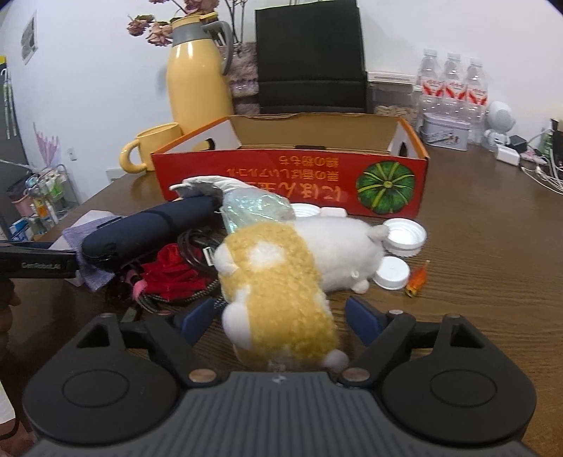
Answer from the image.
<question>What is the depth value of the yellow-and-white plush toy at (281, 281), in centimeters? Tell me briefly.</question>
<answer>13.5 centimeters from the camera.</answer>
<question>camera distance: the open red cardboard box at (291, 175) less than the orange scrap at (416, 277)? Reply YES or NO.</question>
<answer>NO</answer>
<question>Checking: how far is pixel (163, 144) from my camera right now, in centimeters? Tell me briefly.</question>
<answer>Close to 45.2 centimeters.</answer>
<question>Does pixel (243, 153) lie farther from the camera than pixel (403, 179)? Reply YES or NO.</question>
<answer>YES</answer>
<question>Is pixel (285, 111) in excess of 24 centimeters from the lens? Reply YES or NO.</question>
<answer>YES</answer>
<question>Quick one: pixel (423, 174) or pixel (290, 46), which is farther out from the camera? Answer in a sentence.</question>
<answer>Pixel (290, 46) is the more distant one.</answer>
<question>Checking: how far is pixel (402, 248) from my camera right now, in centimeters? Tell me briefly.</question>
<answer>About 20.8 centimeters.</answer>
